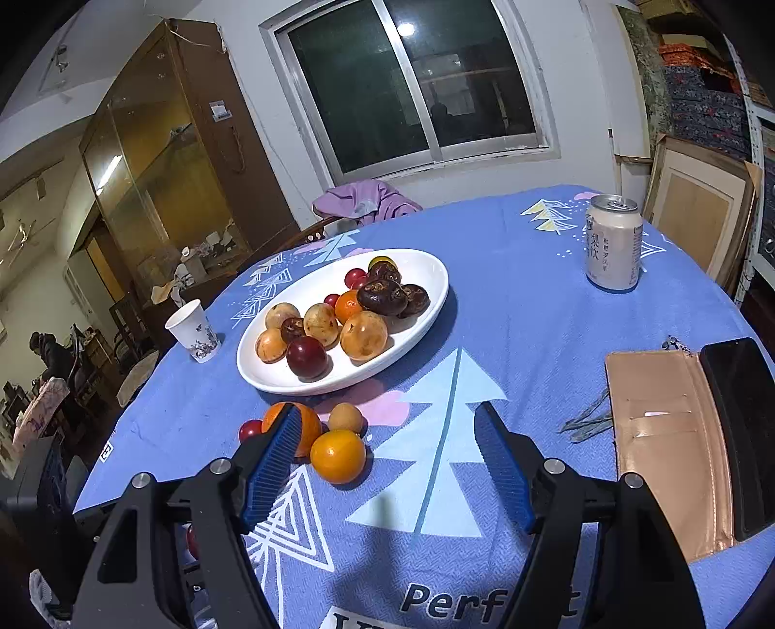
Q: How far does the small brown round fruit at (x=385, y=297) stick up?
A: ~2.2 inches
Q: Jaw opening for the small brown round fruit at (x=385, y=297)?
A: ~1.8 inches
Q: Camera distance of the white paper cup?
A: ~14.7 inches
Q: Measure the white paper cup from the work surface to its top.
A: ~3.1 inches
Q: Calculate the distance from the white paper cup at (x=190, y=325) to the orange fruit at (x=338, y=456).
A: ~13.4 inches
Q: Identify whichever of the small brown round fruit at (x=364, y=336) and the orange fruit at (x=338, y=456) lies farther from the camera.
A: The small brown round fruit
